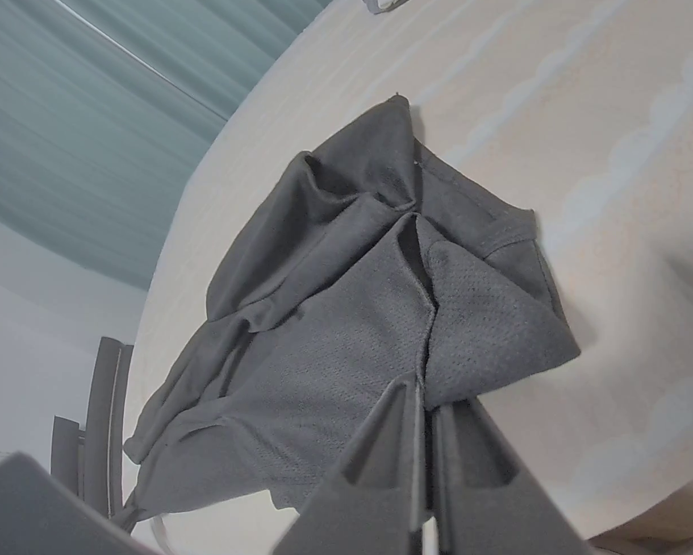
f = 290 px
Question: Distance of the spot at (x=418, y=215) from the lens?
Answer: The spot at (x=418, y=215) sits about 139 millimeters away.

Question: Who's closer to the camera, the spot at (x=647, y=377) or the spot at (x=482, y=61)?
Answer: The spot at (x=647, y=377) is nearer.

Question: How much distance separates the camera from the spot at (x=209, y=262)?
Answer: Looks like 439 millimeters.

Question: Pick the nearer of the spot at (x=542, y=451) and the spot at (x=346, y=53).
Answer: It looks like the spot at (x=542, y=451) is nearer.

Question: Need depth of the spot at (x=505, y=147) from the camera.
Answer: It's 122 millimeters away.

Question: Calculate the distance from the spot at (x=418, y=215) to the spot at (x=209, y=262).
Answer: Somewhere around 385 millimeters.

